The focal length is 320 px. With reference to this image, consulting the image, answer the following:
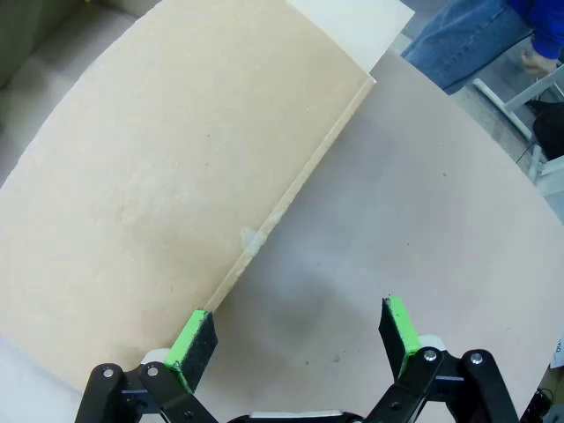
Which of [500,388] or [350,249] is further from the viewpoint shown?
[350,249]

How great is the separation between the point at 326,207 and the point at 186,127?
6.23 inches

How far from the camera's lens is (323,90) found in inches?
6.63

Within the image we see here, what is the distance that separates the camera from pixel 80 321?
0.124 m

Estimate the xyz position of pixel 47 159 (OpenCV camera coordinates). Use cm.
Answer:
(-10.8, -2.8, 11.6)

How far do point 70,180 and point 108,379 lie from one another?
8.9cm

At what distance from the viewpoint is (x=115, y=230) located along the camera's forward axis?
0.131m

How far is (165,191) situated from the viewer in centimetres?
13.9

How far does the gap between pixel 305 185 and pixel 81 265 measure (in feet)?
0.630

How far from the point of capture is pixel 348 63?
175 mm

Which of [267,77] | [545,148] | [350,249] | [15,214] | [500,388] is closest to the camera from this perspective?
[500,388]

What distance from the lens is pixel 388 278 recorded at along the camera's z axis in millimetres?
269

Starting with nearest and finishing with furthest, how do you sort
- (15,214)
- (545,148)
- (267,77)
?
(15,214), (267,77), (545,148)

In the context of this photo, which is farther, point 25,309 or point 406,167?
point 406,167

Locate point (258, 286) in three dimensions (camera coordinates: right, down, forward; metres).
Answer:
(-0.019, 0.054, 0.254)

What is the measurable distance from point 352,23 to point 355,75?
0.063m

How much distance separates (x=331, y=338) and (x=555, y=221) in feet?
1.117

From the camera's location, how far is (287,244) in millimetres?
263

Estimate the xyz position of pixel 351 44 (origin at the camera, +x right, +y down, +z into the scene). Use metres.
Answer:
(0.047, -0.121, 0.194)

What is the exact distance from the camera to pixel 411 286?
0.271 m

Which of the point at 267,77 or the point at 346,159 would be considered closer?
the point at 267,77

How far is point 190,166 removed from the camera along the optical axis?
0.143m

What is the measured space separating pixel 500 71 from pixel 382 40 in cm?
191.9
